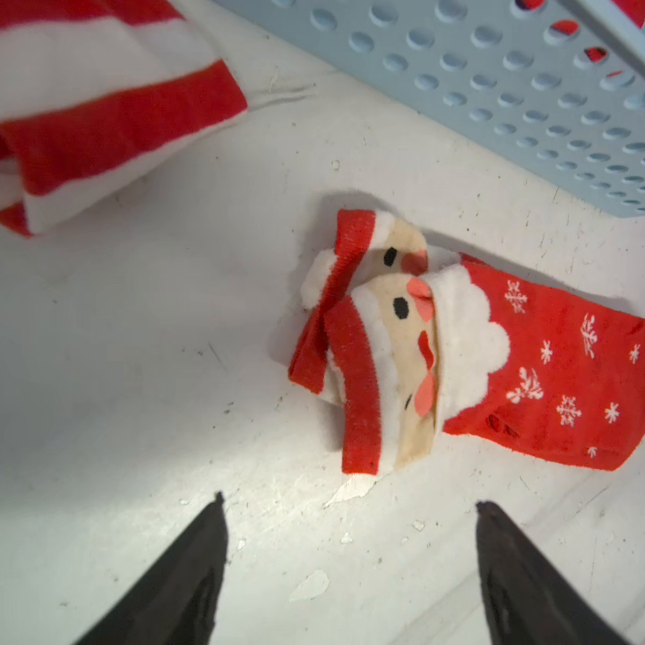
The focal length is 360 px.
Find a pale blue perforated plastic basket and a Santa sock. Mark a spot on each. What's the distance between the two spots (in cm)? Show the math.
Pale blue perforated plastic basket: at (614, 126), depth ≈ 13.8 cm
Santa sock: at (556, 372), depth ≈ 18.9 cm
Offset in the image plane ≈ 9.6 cm
Depth offset = 18.9 − 13.8 = 5.1 cm
Total distance = √(offset in the image plane² + depth offset²) = √(9.6² + 5.1²) = 10.9 cm
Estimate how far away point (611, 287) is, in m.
0.241
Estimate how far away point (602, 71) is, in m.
0.114
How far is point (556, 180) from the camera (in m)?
0.197
